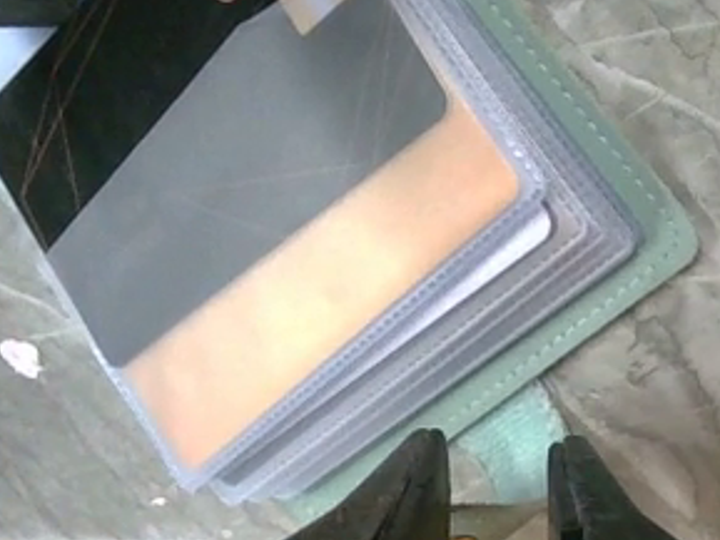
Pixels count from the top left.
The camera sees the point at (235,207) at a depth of 168 mm.
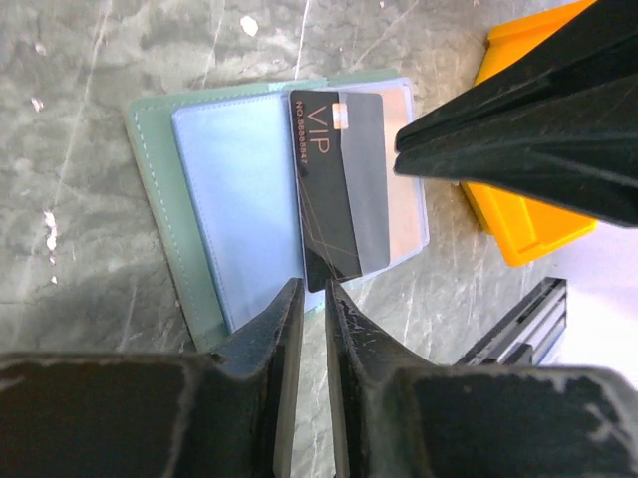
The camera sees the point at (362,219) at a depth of 186 mm.
